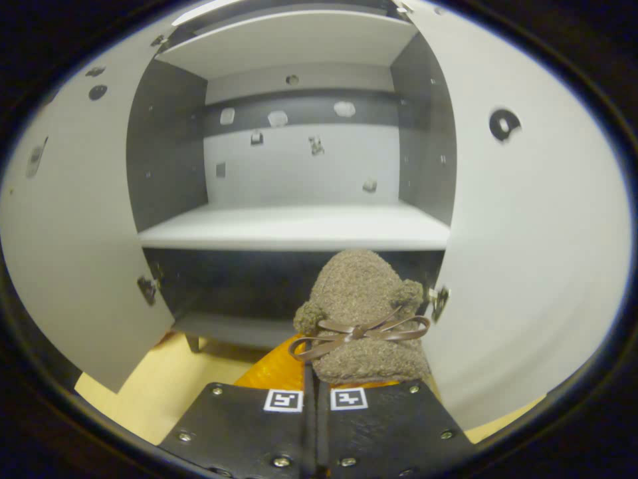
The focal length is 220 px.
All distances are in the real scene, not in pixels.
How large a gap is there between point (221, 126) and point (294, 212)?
353mm

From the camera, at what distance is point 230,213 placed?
1.311ft

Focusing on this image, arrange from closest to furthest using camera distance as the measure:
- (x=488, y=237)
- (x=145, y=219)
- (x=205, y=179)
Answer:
(x=488, y=237) < (x=145, y=219) < (x=205, y=179)

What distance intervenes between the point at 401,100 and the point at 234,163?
450mm

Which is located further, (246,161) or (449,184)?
(246,161)

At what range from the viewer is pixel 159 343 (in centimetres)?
38.5

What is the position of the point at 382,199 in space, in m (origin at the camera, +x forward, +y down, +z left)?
(0.518, -0.116, -0.161)

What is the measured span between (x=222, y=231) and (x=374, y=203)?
1.238 ft

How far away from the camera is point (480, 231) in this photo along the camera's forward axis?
0.612ft

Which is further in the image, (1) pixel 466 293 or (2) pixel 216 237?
(2) pixel 216 237

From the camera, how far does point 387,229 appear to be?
28.0 centimetres

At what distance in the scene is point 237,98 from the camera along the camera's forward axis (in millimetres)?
412

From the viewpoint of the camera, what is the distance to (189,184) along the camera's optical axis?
0.434m

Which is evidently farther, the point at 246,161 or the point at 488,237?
the point at 246,161

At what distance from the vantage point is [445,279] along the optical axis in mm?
258

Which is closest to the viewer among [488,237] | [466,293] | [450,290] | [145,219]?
[488,237]

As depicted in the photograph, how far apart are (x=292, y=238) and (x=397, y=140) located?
1.333 ft

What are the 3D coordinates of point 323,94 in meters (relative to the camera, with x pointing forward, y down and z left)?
(0.412, -0.403, -0.012)

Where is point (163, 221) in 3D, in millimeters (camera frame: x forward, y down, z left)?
(351, -43, 317)

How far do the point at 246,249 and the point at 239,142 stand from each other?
371 millimetres

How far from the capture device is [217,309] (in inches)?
14.95

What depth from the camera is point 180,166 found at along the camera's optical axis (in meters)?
0.385

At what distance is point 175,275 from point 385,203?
1.704 ft
